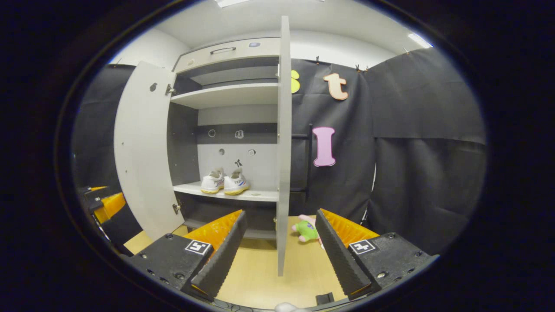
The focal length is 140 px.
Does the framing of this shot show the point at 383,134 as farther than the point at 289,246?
Yes

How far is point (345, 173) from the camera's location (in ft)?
3.12

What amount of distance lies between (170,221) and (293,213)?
861 mm

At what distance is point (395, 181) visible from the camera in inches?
27.04

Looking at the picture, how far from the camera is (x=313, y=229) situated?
630mm

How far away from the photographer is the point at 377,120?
813 mm

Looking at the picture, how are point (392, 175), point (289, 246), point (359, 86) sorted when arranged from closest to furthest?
point (289, 246) → point (392, 175) → point (359, 86)

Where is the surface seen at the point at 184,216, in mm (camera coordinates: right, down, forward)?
(-463, 325, 515)

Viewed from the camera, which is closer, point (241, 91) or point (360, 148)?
point (241, 91)

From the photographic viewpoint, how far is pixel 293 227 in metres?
0.69

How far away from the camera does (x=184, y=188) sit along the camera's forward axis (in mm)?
481

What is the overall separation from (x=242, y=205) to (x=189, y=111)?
67.0 cm

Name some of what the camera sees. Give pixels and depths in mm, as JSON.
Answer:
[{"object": "small plush toy", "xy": [306, 229], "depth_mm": 635}]

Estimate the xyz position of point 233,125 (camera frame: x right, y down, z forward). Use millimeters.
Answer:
(-246, -211, 718)

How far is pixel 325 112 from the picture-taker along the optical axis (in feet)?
2.98

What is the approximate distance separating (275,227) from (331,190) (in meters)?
0.60

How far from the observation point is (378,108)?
77.2cm

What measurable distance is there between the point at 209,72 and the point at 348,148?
103.1 centimetres
